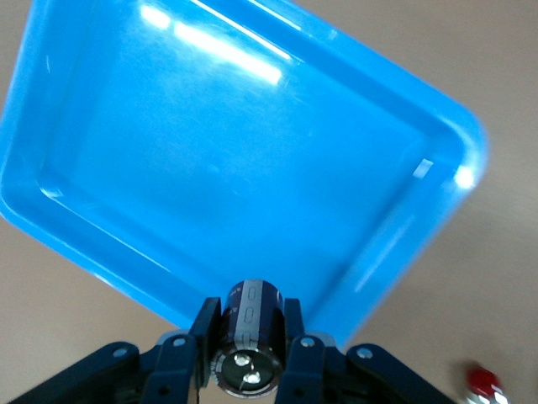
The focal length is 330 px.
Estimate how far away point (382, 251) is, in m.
0.260
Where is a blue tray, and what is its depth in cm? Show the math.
Location: (252, 143)
Endpoints: (23, 35), (406, 268)
Size in the image = √((406 − 23)² + (268 − 35)²) = 448 px
Real size ≈ 33.6 cm
Distance from the camera = focal length × real size / size in the image = 330 × 33.6 / 448 = 24.8 cm
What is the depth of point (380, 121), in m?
0.247
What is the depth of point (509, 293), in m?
0.267
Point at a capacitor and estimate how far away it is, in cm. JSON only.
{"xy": [252, 316], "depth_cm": 14.3}
